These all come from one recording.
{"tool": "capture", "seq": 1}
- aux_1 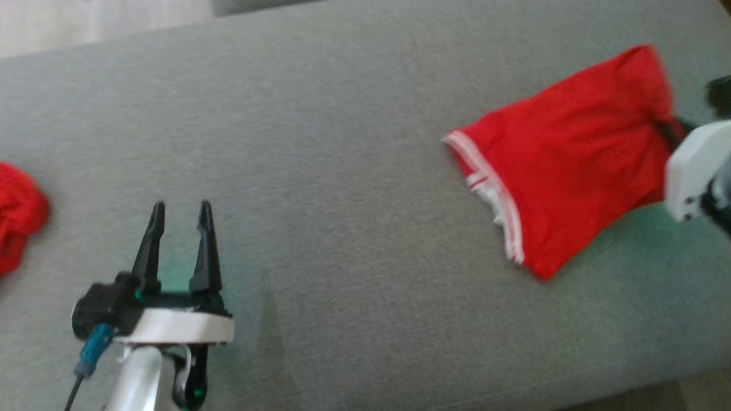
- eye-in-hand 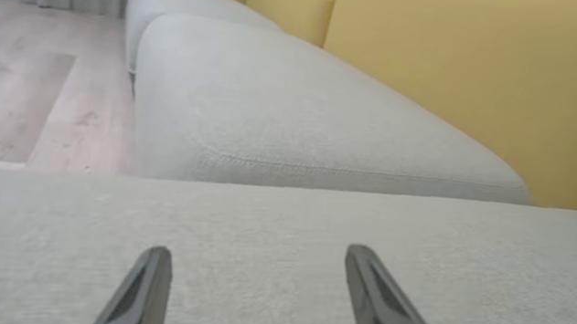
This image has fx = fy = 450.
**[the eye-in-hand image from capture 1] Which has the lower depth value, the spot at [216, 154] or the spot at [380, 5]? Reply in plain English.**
Should be the spot at [216, 154].

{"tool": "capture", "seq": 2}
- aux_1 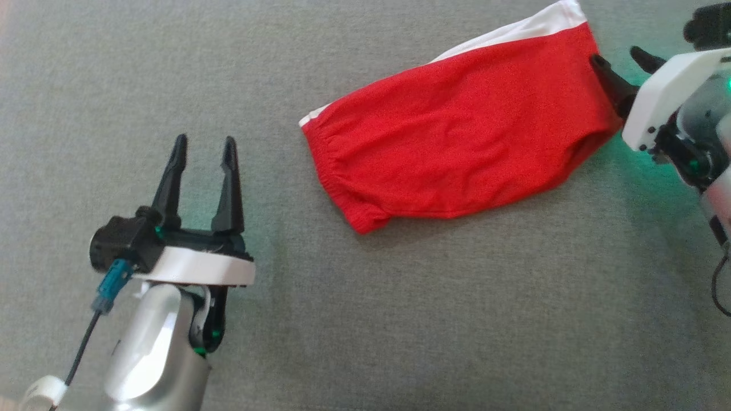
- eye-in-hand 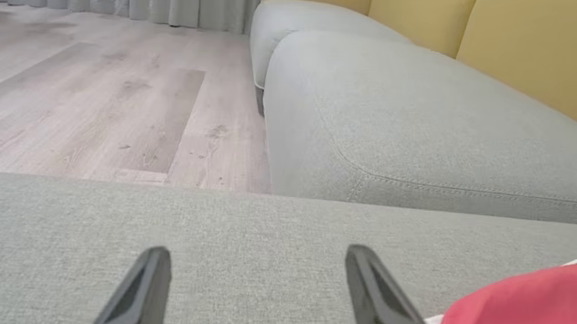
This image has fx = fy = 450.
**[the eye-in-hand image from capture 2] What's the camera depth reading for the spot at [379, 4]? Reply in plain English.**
The camera is 99.5 inches from the spot at [379, 4].

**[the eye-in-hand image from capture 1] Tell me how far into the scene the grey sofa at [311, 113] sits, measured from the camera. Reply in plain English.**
Roughly 26.0 inches from the viewpoint.

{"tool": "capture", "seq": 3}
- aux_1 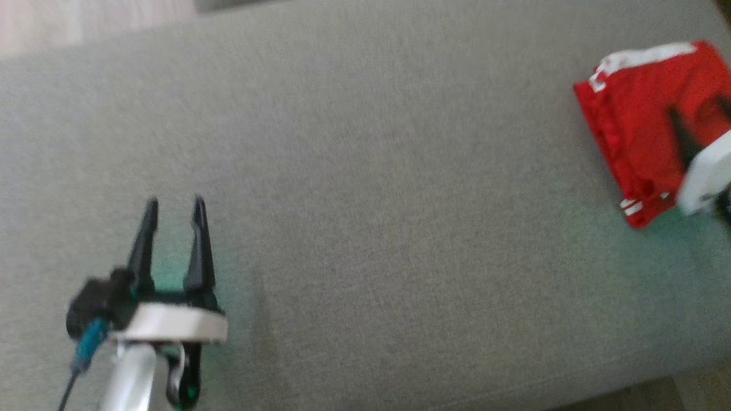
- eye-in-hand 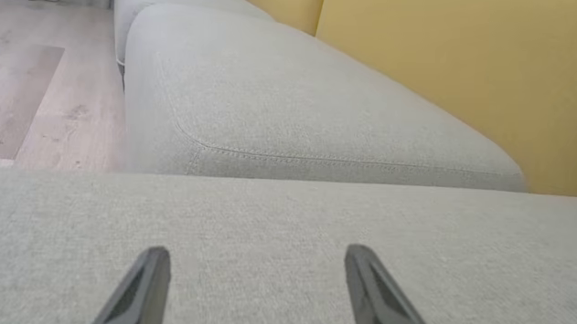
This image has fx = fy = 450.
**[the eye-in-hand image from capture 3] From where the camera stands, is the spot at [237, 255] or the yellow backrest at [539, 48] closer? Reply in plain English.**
The spot at [237, 255] sits closer.

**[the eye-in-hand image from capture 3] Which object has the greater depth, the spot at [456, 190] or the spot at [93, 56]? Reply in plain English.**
The spot at [93, 56], it's more distant.

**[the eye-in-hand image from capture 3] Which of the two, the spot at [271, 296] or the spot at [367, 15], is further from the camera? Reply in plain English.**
The spot at [367, 15] lies farther out.

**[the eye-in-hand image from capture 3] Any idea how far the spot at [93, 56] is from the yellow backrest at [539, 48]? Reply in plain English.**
About 72.3 inches, straight-line.

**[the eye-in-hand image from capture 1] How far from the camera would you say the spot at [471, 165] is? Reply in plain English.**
I'd say 26.7 inches.

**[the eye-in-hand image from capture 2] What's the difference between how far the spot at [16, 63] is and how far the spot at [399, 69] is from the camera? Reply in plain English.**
Roughly 35.5 inches farther from the camera.

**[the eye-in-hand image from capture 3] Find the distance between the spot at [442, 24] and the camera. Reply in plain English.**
Somewhere near 40.2 inches.

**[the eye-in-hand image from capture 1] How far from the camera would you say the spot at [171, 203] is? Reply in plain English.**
Approximately 11.9 inches.

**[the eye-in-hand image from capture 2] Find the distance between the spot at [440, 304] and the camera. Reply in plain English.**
9.5 inches from the camera.

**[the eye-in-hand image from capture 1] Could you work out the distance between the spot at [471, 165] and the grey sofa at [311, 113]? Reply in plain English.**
Somewhere around 9.7 inches.

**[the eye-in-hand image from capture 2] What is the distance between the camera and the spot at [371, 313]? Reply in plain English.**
Around 3.4 inches.

